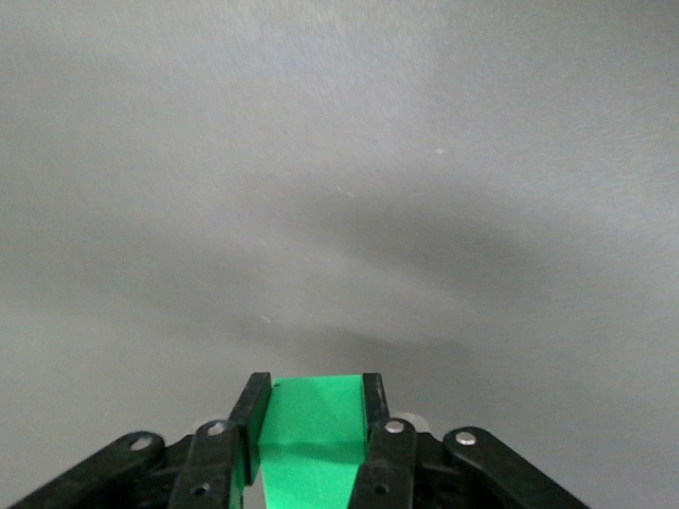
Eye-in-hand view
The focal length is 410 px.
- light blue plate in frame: No.
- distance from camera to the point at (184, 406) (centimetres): 26
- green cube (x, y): (309, 440)
